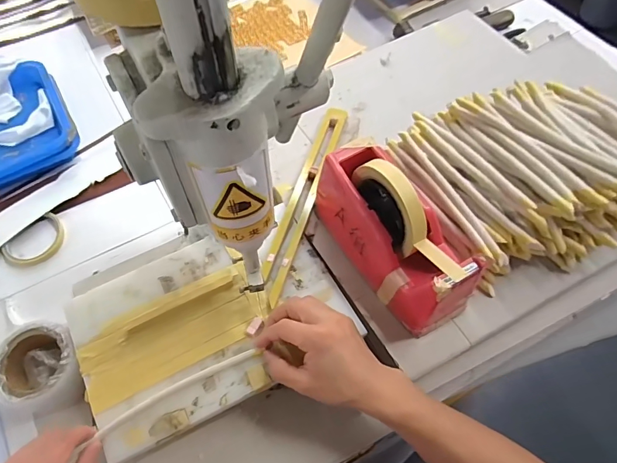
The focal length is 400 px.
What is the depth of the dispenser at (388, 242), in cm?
41.8
